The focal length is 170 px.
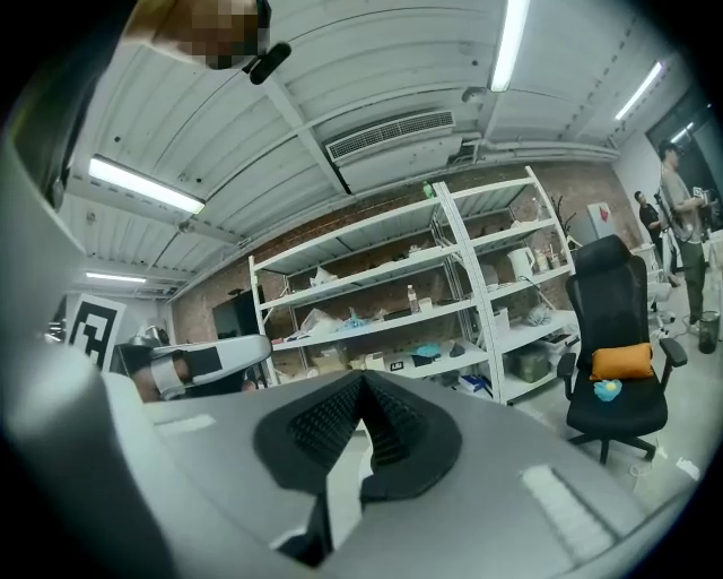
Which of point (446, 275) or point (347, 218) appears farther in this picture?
point (347, 218)

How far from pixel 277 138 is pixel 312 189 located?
840 mm

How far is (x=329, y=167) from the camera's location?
5.117 ft

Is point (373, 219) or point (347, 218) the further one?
point (347, 218)

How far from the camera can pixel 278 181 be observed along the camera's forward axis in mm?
1718

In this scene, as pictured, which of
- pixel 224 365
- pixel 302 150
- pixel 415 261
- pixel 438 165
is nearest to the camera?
pixel 224 365

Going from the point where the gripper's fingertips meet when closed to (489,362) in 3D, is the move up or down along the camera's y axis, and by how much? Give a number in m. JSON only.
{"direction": "down", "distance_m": 0.494}

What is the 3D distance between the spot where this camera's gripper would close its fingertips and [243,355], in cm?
10.0

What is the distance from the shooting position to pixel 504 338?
1.114m

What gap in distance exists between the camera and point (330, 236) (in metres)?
1.379

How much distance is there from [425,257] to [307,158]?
1609 millimetres

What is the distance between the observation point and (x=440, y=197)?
46.11 inches

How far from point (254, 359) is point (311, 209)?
7.367ft

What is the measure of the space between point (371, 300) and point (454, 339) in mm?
976

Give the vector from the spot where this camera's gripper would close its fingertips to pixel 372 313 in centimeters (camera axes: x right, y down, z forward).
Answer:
(10.1, 25.0, 178.8)

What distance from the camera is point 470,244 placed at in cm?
110.3

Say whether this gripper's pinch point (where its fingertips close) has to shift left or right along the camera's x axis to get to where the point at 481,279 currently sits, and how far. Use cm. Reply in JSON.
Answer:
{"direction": "right", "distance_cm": 84.5}

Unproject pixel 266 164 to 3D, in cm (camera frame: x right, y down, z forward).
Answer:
(-103.3, -129.4, 142.8)

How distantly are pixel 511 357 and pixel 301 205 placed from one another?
120.44 inches

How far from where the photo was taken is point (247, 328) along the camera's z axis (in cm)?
182.2

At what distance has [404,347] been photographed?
69.73 inches

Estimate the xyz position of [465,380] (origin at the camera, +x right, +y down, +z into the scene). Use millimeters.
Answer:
(904, 829, 1266)

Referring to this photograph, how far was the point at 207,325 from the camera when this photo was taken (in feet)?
9.054

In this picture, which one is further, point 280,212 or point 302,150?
point 280,212

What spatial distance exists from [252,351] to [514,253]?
1665 mm

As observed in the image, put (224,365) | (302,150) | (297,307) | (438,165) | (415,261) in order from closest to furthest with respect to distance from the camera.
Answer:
(224,365) → (415,261) → (302,150) → (438,165) → (297,307)

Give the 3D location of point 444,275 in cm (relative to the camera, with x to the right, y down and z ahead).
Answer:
(85.6, -12.2, 170.7)
